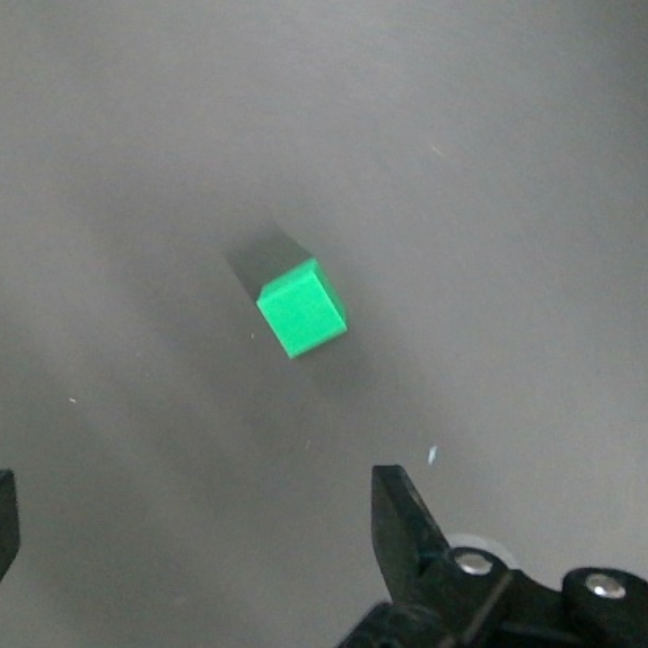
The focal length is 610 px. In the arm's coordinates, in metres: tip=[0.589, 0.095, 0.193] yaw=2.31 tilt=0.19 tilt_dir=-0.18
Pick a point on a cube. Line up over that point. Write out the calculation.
Cube: at (301, 309)
Spot straight below the gripper: (269, 315)
Gap right in the picture ~ 0.021 m
Gap up in the picture ~ 0.014 m
Picture right, in the arm's axes = (cos(yaw), sin(yaw)) = (cos(2.31), sin(2.31)) = (-0.674, 0.739)
Picture up, in the arm's axes = (-sin(yaw), cos(yaw)) = (-0.739, -0.674)
Move = gap right * picture right + gap up * picture up = 0.021 * (-0.674, 0.739) + 0.014 * (-0.739, -0.674) = (-0.025, 0.006) m
Target = tip + move = (0.589, 0.095) + (-0.025, 0.006) = (0.564, 0.101) m
Length of the move = sqrt((-0.025)**2 + 0.006**2) = 0.026 m
Lined up already (within 0.02 m)? 0.026 >= 0.02, so no
